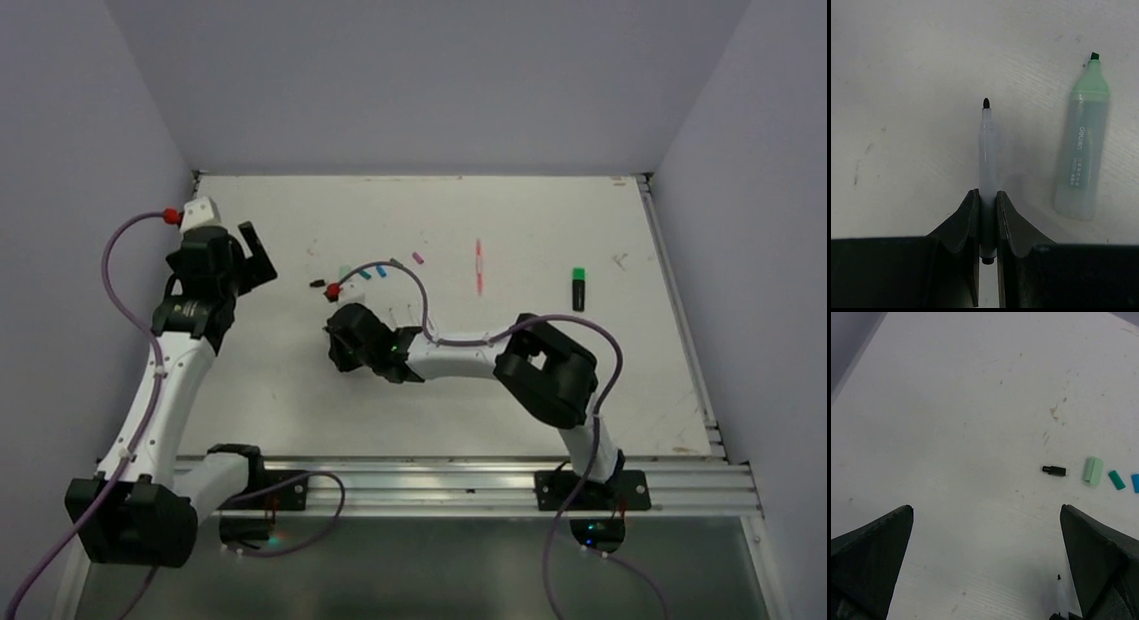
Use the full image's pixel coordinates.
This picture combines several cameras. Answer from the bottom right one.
Where does the black cap at (1054,470) sit laterally compared with the fingertips? [millimetres]
85 right

Still short of the pale green cap at (1093,471) after the jaws advance 110mm straight ahead? True or false?
True.

how far do the fingers have to go forward to get to the black cap at (1054,470)
[millimetres] Just the number.
164

How far across, left or right, is the pale green cap at (1093,471) from the jaws? [millimetres]
145 right

